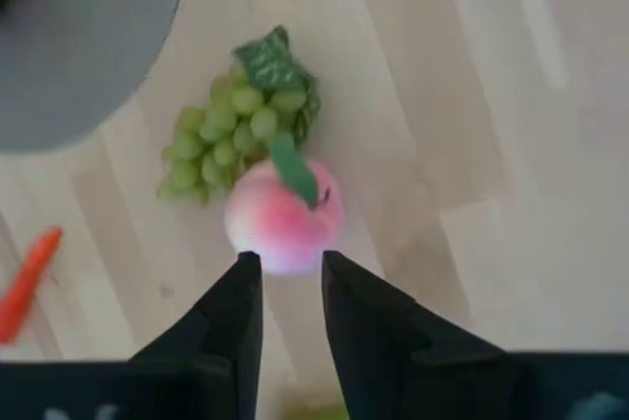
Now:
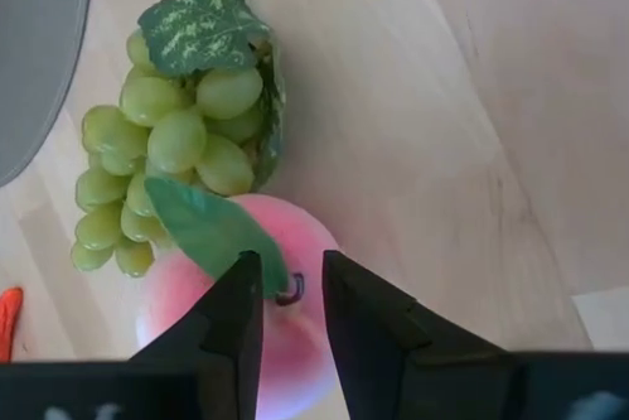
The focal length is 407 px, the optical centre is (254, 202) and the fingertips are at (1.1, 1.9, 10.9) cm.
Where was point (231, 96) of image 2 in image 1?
[292, 101]
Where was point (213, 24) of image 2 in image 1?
[285, 65]
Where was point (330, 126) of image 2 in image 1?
[335, 124]
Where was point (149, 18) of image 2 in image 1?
[245, 54]
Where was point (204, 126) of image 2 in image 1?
[276, 116]
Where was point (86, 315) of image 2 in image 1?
[127, 248]
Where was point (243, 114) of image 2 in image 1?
[295, 111]
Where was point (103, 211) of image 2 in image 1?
[187, 164]
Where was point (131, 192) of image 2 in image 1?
[218, 151]
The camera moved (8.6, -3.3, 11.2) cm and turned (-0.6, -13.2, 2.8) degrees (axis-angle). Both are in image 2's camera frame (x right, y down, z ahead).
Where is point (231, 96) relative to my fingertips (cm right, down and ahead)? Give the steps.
Match in image 1: (292, 101)
Lens distortion: small
With the camera's turn undone = (292, 101) rotated by (0.6, 13.2, -2.8) degrees = (385, 87)
Disparity in x = 385 - 231 = 154 px
Pixels from centre = 385 - 254 = 131 px
Depth = (focal length * move right - pixels from centre * move ahead) / disparity = (407 * 8.6 - 131 * 11.2) / 154 = (3500.2 - 1467.2) / 154 = 2033 / 154 = 13.2 cm
Right of the camera = (x - centre x) * depth / focal length = (231 - 254) * 13.2 / 407 = -0.7 cm
Down from the camera = (y - centre y) * depth / focal length = (96 - 202) * 13.2 / 407 = -3.4 cm
Offset = (right, down, depth) - fingertips = (-0.7, -3.4, 13.2) - (1.1, 1.9, 10.9) = (-1.8, -5.3, 2.3) cm
Between the fingers? no
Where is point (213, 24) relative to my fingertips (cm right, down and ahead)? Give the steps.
Match in image 1: (285, 65)
Lens distortion: small
With the camera's turn undone = (285, 65) rotated by (0.6, 13.2, -2.8) degrees = (376, 50)
Disparity in x = 376 - 213 = 163 px
Pixels from centre = 376 - 254 = 122 px
Depth = (focal length * move right - pixels from centre * move ahead) / disparity = (407 * 8.6 - 122 * 11.2) / 163 = (3500.2 - 1366.4) / 163 = 2133.8 / 163 = 13.1 cm
Right of the camera = (x - centre x) * depth / focal length = (213 - 254) * 13.1 / 407 = -1.3 cm
Down from the camera = (y - centre y) * depth / focal length = (24 - 202) * 13.1 / 407 = -5.7 cm
Offset = (right, down, depth) - fingertips = (-1.3, -5.7, 13.1) - (1.1, 1.9, 10.9) = (-2.4, -7.6, 2.2) cm
Between the fingers? no
